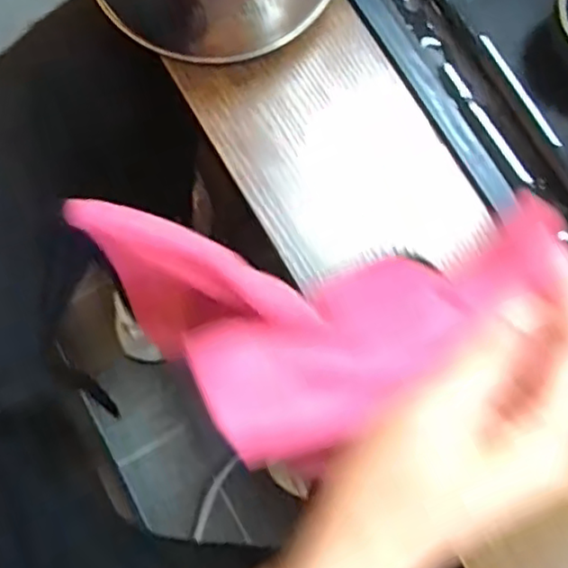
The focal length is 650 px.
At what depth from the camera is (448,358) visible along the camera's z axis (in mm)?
207

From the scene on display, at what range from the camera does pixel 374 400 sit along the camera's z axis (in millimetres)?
209

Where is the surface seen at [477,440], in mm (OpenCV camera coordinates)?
(61, 49, 207)

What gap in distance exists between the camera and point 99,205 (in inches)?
9.65

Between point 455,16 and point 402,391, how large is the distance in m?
0.26

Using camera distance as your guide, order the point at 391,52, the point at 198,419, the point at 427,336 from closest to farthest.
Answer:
the point at 427,336 → the point at 391,52 → the point at 198,419

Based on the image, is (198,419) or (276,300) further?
(198,419)

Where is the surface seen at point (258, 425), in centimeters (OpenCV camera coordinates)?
(-0.8, 4.5, 21.3)

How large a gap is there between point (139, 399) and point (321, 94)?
611 millimetres

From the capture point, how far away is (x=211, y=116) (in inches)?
13.71

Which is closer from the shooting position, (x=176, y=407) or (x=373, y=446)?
(x=373, y=446)

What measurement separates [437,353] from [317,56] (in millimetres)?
208

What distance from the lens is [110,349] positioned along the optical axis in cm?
88.4

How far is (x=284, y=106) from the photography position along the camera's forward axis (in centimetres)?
35.3

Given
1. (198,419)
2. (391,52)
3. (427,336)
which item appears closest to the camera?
(427,336)

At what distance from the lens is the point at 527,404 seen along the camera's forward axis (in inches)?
8.18

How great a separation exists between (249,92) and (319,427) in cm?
20.6

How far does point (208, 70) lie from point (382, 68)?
3.91 inches

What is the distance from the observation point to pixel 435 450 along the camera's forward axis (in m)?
0.21

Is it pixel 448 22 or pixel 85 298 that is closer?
pixel 448 22

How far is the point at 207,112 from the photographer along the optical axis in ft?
1.14

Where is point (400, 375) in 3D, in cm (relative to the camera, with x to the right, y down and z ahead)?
(3.7, 2.9, 20.8)
